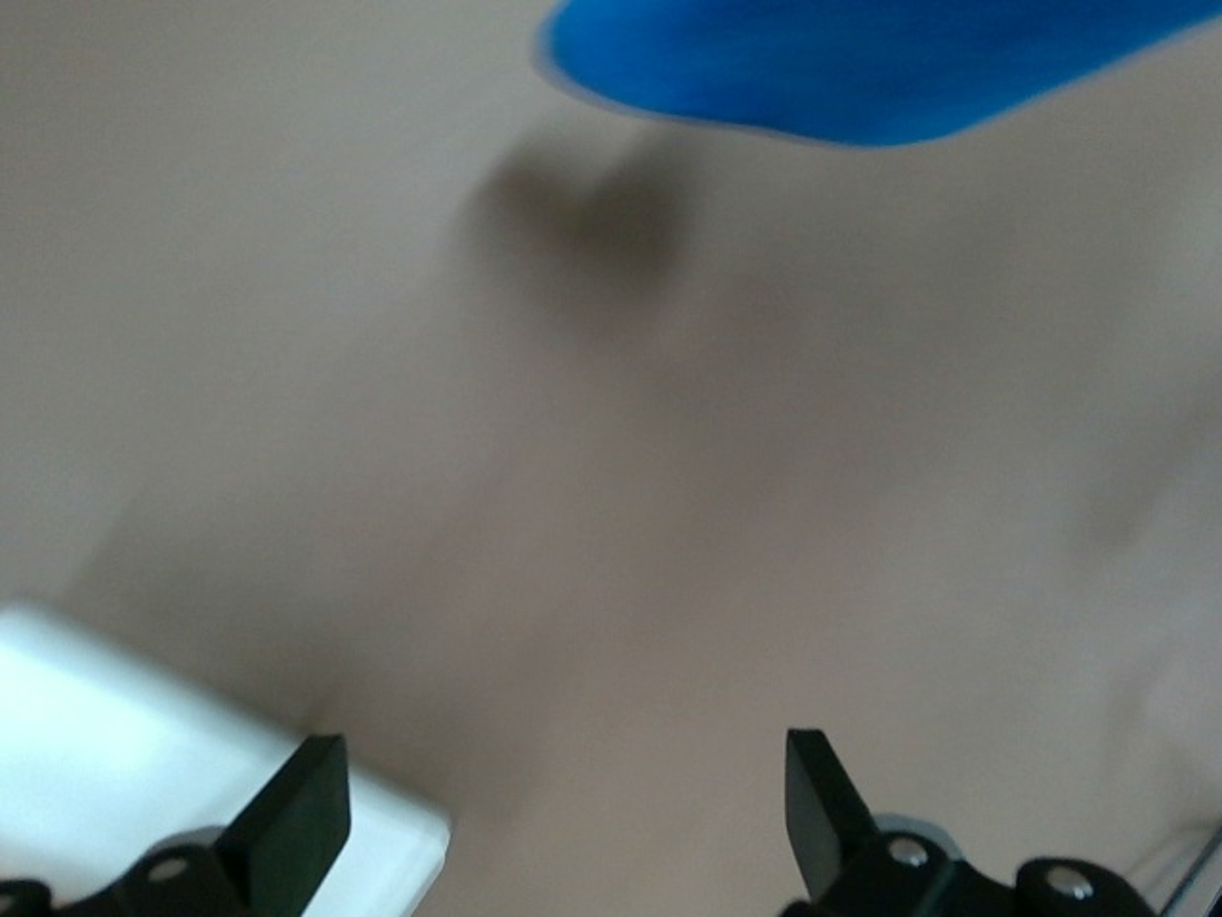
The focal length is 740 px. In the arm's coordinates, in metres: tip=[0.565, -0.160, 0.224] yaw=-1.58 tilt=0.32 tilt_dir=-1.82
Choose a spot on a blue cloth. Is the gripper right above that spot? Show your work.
Blue cloth: at (846, 71)
Spot straight below the gripper: (457, 521)
Offset right in the image ≈ 0.103 m
Offset up in the image ≈ 0.166 m
Image right, in the arm's axes = (cos(yaw), sin(yaw)) = (cos(-1.58), sin(-1.58)) = (-0.009, -1.000)
Image up, in the arm's axes = (-sin(yaw), cos(yaw)) = (1.000, -0.009)
Move = offset right · image right + offset up · image up = 0.103 · (-0.009, -1.000) + 0.166 · (1.000, -0.009) = (0.165, -0.104) m
New position = tip + move = (0.565, -0.160) + (0.165, -0.104) = (0.730, -0.264) m
Distance to move = √(0.165² + (-0.104)²) = 0.195 m
Lined up (within 0.02 m)? 0.195 ≥ 0.02, so no
